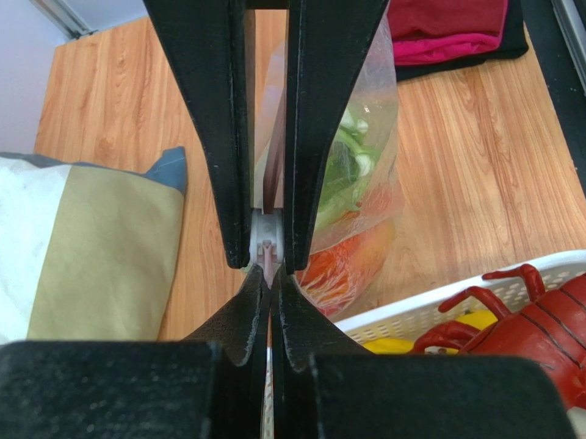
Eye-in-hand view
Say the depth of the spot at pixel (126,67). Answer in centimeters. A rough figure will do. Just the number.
62

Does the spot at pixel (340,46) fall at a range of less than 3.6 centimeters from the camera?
No

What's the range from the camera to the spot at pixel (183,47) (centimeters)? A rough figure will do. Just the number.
7

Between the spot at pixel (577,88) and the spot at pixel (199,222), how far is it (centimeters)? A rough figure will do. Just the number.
44

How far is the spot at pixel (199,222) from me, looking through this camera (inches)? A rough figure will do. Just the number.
19

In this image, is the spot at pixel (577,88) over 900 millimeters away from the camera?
No

